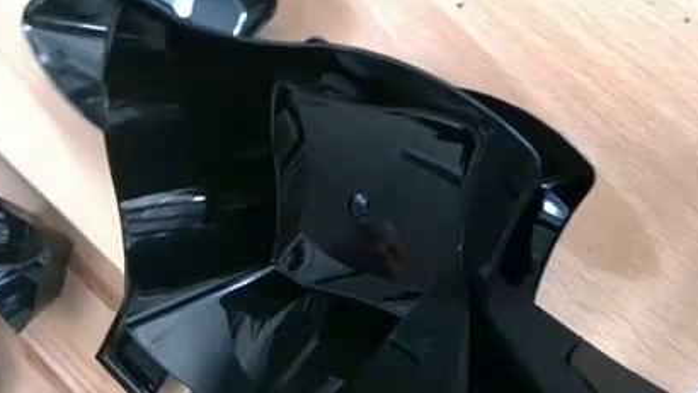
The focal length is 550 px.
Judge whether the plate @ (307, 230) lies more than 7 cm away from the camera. Yes.
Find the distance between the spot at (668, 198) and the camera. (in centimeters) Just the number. 13.8
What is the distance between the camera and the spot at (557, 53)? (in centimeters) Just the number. 15.0
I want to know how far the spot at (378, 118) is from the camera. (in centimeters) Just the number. 12.0
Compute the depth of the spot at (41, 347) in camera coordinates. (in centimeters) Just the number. 50.5
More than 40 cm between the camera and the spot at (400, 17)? No.
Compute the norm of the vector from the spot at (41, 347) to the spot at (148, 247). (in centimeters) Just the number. 43.1
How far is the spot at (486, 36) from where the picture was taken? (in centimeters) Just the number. 15.9
